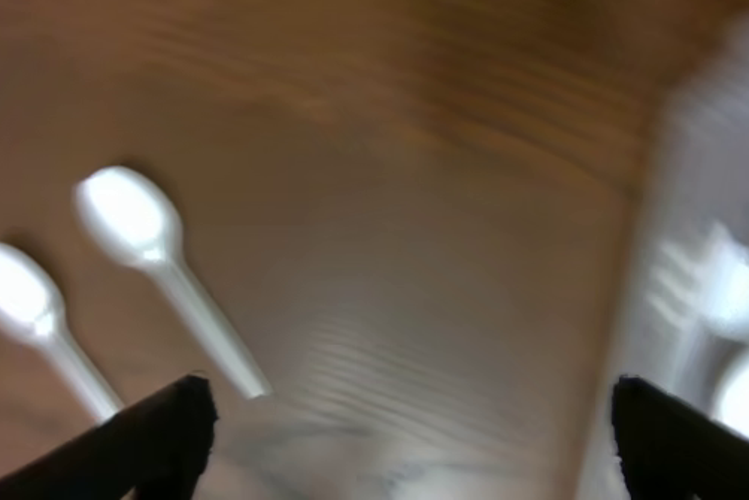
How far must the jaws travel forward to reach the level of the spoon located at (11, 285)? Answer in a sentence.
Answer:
Projected onto the approach axis, the distance from the fingertips to the spoon located at (11, 285) comes to 18.5 cm.
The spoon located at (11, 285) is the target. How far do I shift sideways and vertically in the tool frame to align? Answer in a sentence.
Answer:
Move the gripper 25.0 cm to the left and 9.1 cm down.
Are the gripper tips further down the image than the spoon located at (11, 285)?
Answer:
Yes.
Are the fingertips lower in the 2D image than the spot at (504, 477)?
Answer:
No.
